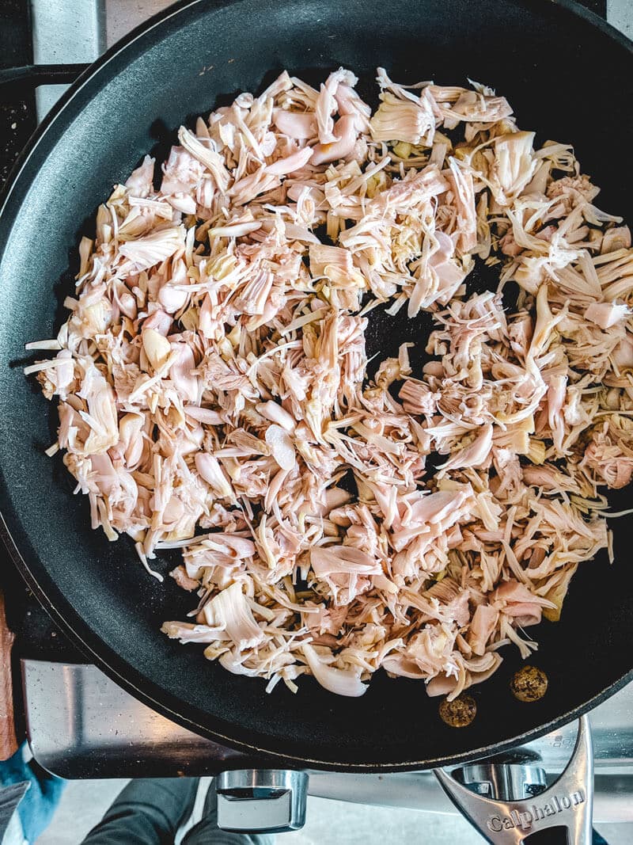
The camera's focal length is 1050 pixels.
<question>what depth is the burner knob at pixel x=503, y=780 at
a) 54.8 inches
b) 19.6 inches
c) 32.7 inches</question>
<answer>b</answer>
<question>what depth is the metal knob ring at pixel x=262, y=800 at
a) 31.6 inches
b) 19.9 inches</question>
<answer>b</answer>
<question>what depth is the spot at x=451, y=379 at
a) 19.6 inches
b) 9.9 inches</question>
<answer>a</answer>
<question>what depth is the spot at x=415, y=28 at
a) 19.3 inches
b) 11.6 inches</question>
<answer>a</answer>
